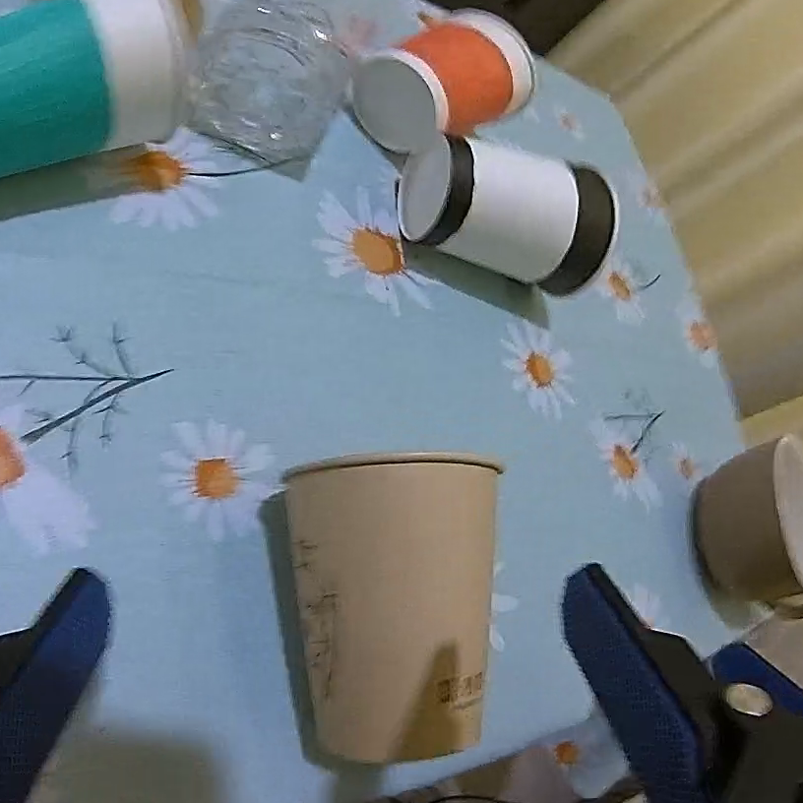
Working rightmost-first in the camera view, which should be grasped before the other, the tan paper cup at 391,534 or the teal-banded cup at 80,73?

the tan paper cup

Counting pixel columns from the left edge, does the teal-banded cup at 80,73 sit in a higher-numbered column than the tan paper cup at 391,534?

no

